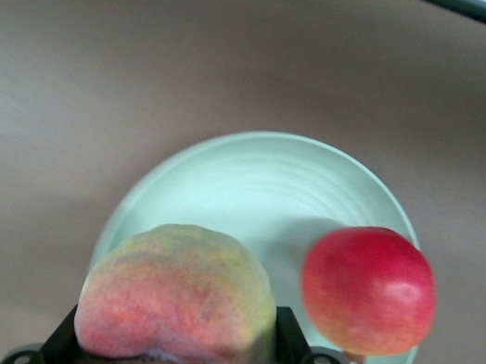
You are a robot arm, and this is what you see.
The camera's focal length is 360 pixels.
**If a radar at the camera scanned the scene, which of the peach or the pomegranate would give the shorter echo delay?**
The peach.

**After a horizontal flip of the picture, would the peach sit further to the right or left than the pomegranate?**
Right.

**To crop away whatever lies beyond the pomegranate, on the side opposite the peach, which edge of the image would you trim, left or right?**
Right.

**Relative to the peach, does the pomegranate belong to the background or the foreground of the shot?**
The background.

